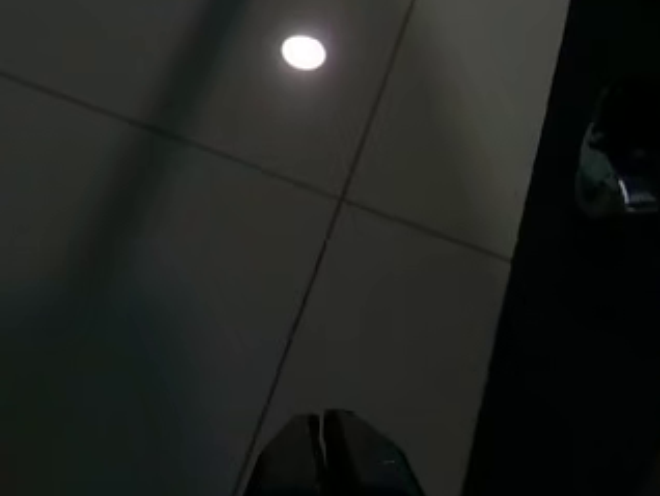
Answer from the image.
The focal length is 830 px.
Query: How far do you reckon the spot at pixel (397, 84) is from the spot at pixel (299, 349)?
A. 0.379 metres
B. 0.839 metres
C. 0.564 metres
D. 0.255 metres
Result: A
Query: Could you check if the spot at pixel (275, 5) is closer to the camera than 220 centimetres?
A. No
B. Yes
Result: B
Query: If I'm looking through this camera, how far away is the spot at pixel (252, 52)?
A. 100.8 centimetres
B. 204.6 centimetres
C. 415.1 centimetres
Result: A
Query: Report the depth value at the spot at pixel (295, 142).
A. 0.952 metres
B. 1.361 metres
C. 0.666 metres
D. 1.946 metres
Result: A
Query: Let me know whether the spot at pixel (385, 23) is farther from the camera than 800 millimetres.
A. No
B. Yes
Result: B
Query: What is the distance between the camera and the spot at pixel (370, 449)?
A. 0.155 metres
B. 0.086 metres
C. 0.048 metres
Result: B
